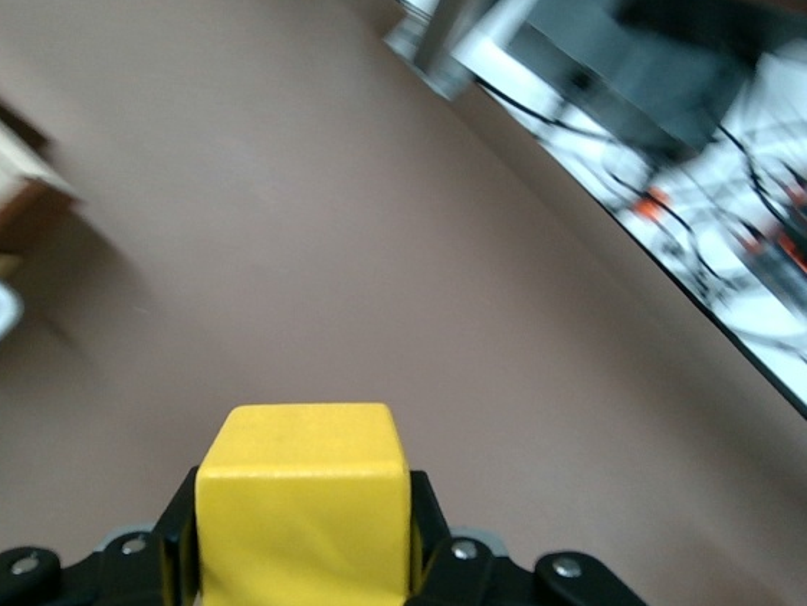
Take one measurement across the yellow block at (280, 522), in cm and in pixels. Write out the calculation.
Actual span ≈ 4.9 cm
Edges: (197, 522), (409, 522)
Apparent span = 409 − 197 = 212 px
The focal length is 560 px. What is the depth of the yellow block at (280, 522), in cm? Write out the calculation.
Depth = focal length × actual span ÷ apparent span = 560 × 4.9 ÷ 212 = 12.9 cm
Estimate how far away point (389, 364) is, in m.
0.566
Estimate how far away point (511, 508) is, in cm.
57.2
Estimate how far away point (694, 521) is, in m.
0.591
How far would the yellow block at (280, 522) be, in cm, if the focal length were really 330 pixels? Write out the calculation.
Depth = focal length × actual span ÷ apparent span = 330 × 4.9 ÷ 212 = 7.6 cm
